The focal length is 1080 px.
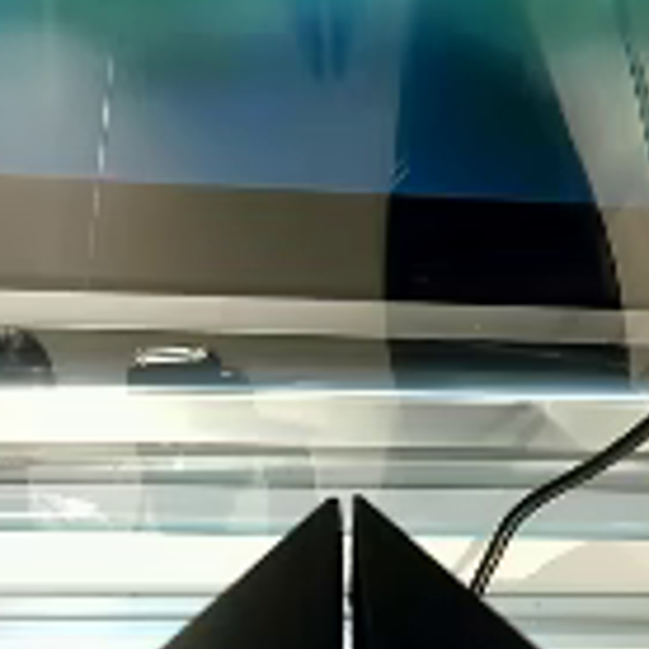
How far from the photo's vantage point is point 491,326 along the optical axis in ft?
1.35

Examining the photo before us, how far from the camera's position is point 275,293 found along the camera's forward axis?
0.39m

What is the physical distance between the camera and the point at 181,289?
39.0 centimetres

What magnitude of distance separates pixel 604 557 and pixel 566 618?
0.06m

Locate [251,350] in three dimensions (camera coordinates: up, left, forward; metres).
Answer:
(-0.010, 0.027, 0.400)

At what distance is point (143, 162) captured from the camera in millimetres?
382

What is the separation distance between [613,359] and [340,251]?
11.8 cm

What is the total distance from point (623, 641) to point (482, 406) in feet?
0.66

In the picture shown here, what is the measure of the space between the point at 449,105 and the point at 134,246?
125 millimetres

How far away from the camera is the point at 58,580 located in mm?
468

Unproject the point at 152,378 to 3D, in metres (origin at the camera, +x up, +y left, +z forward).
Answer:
(-0.020, 0.063, 0.397)

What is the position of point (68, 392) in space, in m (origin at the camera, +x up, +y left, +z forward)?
(-0.025, 0.095, 0.395)

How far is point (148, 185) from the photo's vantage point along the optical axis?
1.264 feet

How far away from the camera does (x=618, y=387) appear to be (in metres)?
0.42

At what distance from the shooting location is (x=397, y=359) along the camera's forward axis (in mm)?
410

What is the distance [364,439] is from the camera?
1.402ft

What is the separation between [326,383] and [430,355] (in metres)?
0.04

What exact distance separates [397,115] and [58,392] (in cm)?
16.0
